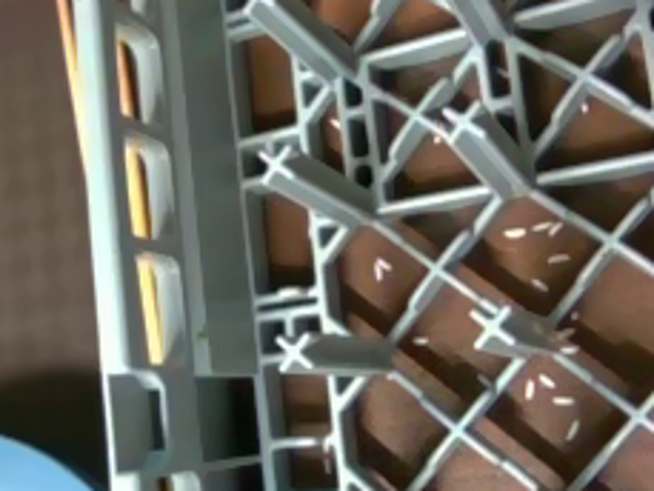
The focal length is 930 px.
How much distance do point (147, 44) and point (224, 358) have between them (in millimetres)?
110

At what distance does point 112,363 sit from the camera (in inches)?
10.47

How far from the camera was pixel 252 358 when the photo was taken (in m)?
0.337

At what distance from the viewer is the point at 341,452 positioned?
0.324m

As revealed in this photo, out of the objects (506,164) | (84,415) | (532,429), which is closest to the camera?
(506,164)

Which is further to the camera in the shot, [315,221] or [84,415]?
[84,415]

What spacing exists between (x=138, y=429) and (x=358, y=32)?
16.9 centimetres

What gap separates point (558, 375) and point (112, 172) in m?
0.159

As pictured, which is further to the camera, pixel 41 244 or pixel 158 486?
pixel 41 244

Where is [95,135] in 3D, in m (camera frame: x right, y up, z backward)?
(-0.071, 0.034, -0.279)

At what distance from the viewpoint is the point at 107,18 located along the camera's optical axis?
11.40 inches

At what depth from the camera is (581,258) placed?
0.320m

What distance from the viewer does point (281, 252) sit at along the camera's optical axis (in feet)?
1.164

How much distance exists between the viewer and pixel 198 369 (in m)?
0.304

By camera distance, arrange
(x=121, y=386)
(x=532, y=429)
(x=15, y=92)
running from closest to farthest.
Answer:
(x=121, y=386), (x=532, y=429), (x=15, y=92)

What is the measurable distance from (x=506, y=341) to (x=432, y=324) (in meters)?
0.075

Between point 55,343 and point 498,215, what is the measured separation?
0.190 metres

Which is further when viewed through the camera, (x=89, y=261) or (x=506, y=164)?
(x=89, y=261)

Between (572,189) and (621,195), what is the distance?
15 millimetres

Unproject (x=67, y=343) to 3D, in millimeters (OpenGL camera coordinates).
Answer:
(-111, -42, -384)

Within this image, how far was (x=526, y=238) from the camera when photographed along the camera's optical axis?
0.328 meters

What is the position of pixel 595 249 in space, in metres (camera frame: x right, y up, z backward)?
(0.084, -0.002, -0.319)

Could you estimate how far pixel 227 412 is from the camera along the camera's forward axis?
32.3 cm
